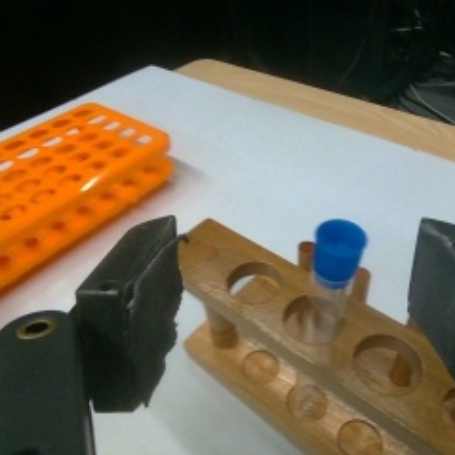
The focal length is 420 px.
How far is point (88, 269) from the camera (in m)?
0.302
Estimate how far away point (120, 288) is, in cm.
6.9
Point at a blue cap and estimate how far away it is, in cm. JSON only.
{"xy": [339, 244], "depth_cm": 12.9}
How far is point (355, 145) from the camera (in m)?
0.395
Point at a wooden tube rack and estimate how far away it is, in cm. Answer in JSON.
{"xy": [393, 408], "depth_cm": 12.8}
